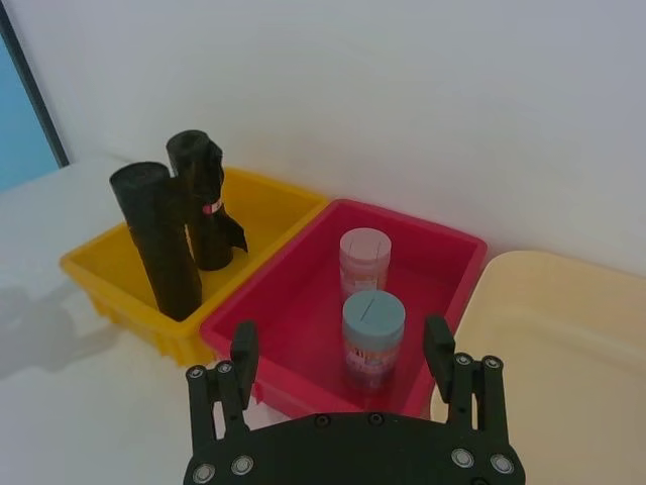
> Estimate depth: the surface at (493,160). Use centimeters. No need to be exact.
37 centimeters
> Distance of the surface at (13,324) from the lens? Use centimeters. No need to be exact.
41 centimeters
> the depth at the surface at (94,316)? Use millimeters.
416 millimeters
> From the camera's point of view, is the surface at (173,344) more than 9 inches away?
Yes
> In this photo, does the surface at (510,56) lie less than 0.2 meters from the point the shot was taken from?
No
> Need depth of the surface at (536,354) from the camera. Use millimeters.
376 millimeters
